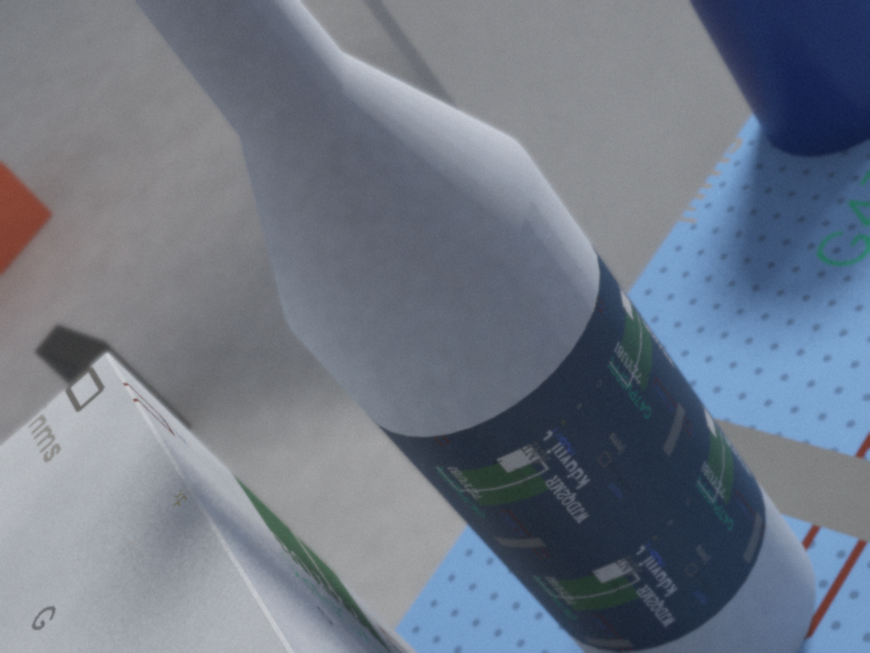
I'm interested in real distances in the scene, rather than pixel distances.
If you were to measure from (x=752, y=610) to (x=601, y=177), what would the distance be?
4.817 feet

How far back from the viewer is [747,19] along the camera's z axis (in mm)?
600

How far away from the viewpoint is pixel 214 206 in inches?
111.51

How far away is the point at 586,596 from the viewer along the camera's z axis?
46.7 cm

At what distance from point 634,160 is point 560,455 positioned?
1564 mm

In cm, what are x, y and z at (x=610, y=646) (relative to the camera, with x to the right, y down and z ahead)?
(5.2, 9.5, 48.6)

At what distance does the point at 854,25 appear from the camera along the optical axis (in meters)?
0.61

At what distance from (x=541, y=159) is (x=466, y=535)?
127.8cm

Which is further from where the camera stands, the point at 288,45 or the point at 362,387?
the point at 362,387

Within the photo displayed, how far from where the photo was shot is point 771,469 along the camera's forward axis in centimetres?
55.5

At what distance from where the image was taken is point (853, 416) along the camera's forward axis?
0.55m

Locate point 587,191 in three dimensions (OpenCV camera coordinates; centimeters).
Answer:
(17.9, -15.7, 191.6)

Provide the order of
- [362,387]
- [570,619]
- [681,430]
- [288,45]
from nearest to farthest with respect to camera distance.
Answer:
[288,45], [362,387], [681,430], [570,619]

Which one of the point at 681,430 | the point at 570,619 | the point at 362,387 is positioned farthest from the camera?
the point at 570,619

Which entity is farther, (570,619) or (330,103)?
(570,619)

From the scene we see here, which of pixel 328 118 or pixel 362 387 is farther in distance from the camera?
pixel 362 387

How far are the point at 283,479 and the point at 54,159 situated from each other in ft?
4.33

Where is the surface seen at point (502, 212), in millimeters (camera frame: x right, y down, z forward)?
(16, -27, 396)

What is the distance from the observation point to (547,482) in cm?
43.1

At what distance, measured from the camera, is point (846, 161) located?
0.63 metres

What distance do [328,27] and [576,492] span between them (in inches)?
105.59

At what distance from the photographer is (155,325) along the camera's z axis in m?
2.68
